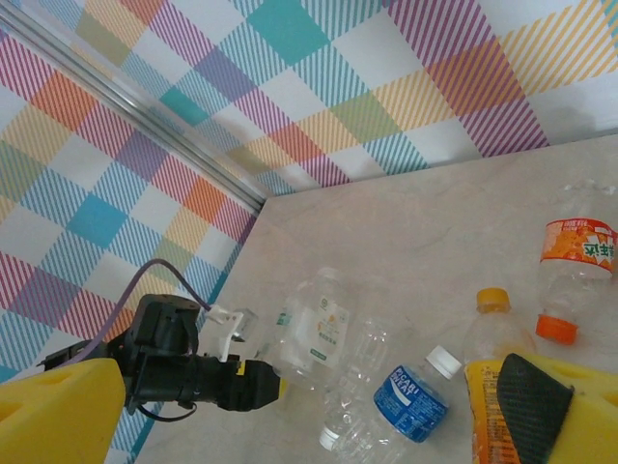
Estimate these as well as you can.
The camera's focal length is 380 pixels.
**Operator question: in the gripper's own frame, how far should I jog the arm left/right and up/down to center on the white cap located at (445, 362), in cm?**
14 cm right, 21 cm down

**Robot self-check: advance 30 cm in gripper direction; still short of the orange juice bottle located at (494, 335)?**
no

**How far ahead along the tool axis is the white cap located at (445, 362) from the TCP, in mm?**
212 mm

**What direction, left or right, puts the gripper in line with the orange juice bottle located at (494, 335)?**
right

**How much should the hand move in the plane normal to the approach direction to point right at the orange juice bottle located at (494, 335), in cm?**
18 cm right, 17 cm down

